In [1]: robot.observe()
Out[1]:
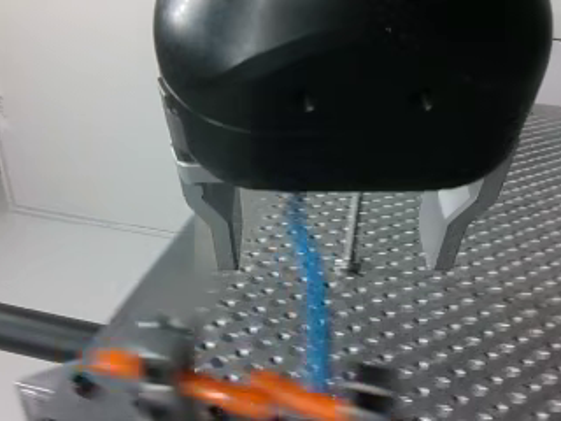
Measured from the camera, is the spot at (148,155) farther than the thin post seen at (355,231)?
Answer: Yep.
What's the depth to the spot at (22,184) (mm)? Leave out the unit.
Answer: 1699
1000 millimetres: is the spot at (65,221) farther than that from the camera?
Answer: Yep.
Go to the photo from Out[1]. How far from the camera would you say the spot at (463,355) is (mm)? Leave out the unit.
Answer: 307
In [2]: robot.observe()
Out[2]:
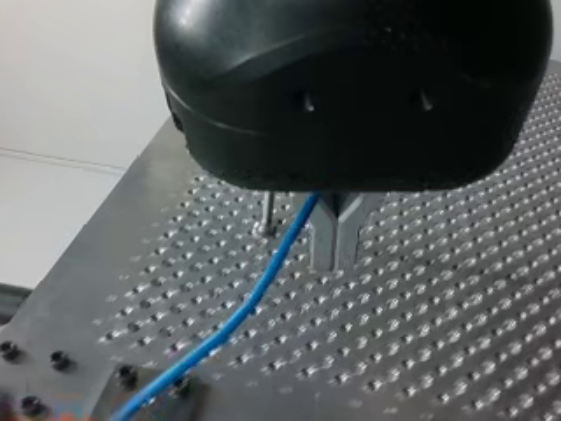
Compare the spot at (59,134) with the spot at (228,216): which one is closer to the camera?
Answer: spot at (228,216)
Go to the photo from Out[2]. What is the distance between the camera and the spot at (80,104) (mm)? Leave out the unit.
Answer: 1551
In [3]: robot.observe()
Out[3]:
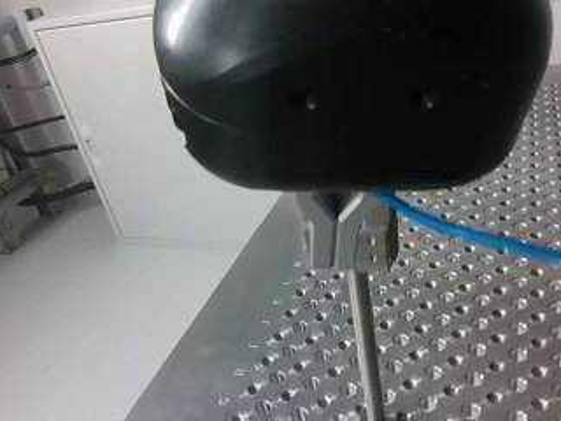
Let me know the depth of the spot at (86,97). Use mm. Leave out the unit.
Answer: 1511
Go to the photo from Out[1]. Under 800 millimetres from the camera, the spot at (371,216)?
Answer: Yep.
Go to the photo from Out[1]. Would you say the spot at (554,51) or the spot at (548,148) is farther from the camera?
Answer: spot at (554,51)
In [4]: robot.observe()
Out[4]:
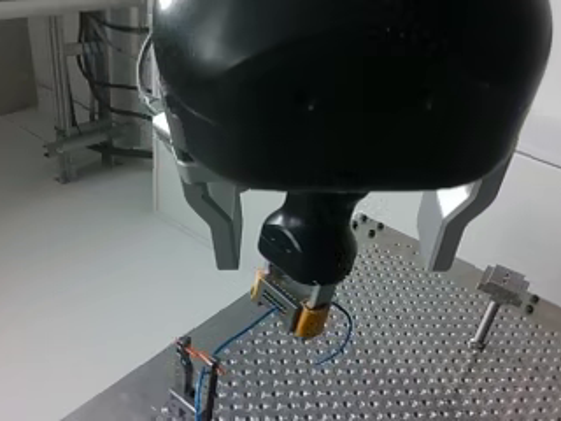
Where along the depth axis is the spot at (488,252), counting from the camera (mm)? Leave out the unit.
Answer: 1197
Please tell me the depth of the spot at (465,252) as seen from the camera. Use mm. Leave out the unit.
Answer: 1233
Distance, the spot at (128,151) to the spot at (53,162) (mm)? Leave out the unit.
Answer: 336
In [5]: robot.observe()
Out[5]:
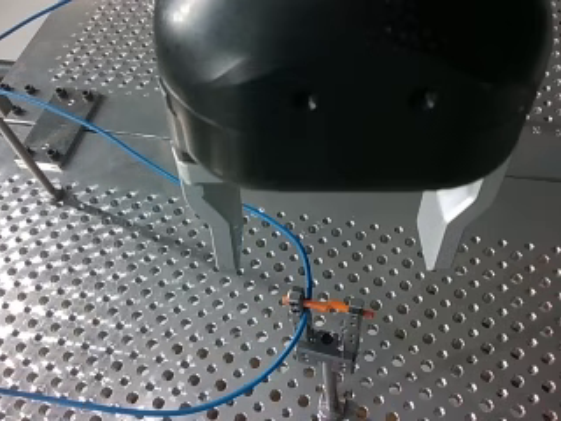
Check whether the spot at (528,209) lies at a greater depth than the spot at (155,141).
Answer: Nope.
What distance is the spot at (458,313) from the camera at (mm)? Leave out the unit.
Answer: 389
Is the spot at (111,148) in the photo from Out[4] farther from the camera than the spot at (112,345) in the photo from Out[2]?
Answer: Yep.
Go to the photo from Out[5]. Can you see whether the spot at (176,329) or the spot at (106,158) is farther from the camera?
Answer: spot at (106,158)
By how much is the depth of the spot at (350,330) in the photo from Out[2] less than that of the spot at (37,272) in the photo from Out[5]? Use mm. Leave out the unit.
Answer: 104
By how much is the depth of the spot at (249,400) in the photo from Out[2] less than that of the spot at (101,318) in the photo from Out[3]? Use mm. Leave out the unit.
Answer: 1190
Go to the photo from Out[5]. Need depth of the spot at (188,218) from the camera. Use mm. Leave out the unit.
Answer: 462
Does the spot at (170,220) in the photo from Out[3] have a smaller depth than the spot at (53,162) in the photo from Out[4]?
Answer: Yep.
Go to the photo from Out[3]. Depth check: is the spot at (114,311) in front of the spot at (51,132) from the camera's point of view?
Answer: Yep.
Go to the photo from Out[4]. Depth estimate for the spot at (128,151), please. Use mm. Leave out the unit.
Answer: 2240
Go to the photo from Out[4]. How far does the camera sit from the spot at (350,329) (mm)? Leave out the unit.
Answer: 617
